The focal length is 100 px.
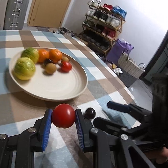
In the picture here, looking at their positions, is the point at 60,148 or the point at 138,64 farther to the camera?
the point at 138,64

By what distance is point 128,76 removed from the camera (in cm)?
121.5

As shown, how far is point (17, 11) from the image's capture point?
0.970 m

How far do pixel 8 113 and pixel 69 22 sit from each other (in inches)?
115.67

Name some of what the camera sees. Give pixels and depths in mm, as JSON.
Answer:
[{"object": "red tomato", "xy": [63, 115], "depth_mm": 106}]

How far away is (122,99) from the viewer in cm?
36.2

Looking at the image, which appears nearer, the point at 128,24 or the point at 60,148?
the point at 60,148

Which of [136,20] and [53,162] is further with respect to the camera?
[136,20]

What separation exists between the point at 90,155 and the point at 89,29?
7.224 ft

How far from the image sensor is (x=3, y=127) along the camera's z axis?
11.4cm

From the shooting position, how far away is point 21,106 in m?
0.162

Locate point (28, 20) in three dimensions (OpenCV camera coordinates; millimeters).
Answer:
(-1208, -1535, 1707)

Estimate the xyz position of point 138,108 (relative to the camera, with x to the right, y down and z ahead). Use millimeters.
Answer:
(135, 57, 211)

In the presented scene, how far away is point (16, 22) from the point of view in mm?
1104

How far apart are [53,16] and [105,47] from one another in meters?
1.659

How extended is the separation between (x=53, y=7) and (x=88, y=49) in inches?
89.18

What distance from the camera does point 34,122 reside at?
15.4 cm

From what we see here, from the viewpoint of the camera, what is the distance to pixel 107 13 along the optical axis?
4.734 feet
